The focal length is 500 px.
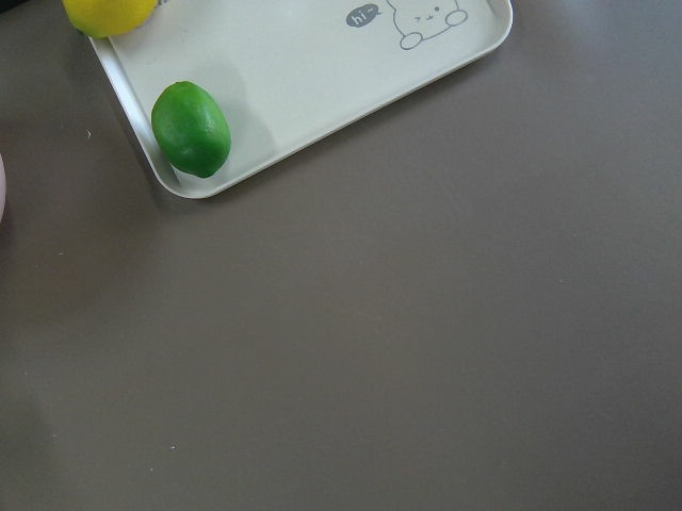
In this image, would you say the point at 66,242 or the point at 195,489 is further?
the point at 66,242

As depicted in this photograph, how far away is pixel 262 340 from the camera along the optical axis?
0.37 metres

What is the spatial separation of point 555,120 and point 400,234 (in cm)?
15.0

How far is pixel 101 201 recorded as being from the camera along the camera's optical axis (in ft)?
1.27

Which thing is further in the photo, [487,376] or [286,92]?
[286,92]

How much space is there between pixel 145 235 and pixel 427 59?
0.26 m

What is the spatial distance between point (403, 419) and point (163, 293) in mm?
203

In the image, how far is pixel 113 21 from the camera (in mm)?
369

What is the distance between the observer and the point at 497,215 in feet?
1.24

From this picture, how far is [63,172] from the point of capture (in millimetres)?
391

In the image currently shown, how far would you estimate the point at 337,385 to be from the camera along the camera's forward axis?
0.37m

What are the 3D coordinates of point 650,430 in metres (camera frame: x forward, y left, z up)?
(0.357, -0.223, -0.125)

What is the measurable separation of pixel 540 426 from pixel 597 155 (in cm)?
20.8

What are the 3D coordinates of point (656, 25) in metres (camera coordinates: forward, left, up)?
(0.390, -0.250, 0.185)

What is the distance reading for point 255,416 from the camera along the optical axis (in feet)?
1.20

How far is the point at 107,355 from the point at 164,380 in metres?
0.05

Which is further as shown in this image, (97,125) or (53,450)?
(97,125)

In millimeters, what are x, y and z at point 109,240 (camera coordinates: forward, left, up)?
(384, 180, 14)

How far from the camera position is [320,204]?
382 mm

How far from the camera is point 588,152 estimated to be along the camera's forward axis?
380mm

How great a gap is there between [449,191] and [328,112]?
11.2 cm
